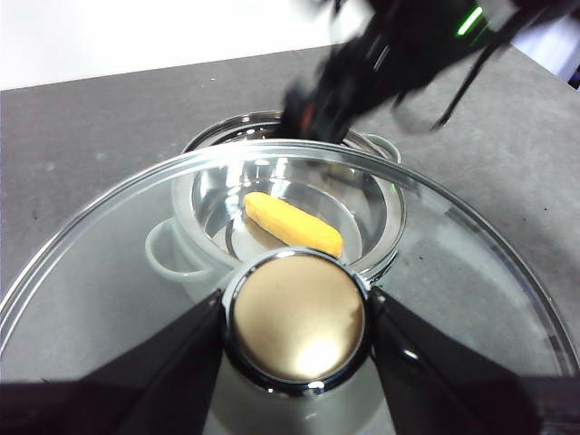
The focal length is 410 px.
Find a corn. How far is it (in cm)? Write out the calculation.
Location: (293, 223)
Endpoints: (243, 201), (342, 251)
Span in pixels = √((342 - 243)² + (251 - 201)²) = 111 px
Physical span ≈ 11.9 cm
Depth = focal length · physical span / span in pixels = 410 · 11.9 / 111 = 44.0 cm
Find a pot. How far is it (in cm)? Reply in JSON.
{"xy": [195, 240], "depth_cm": 35.7}
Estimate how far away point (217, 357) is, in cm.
12.0
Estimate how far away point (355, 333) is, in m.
0.112
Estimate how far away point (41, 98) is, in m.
0.664
